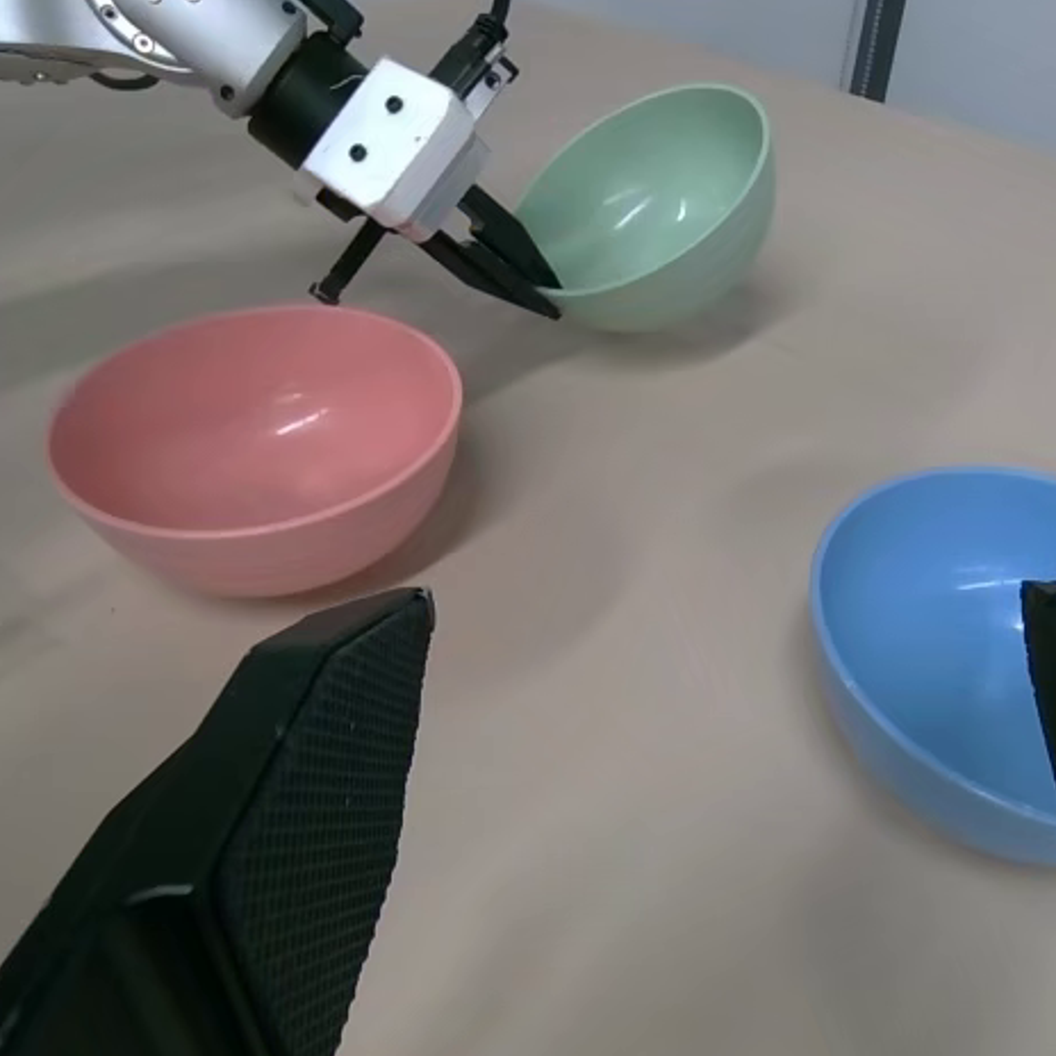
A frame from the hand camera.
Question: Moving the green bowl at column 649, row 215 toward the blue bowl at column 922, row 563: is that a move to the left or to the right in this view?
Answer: Right.

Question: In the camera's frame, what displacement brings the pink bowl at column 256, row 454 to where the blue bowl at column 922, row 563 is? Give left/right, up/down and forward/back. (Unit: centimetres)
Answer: 23.9 cm to the right, 3.9 cm down, 5.1 cm back.

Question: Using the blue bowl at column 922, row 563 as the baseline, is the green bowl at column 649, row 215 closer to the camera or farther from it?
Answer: Farther.

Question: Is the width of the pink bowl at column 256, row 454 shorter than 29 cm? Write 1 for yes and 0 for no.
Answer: 1

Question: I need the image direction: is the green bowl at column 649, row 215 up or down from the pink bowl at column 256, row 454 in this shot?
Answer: Up.

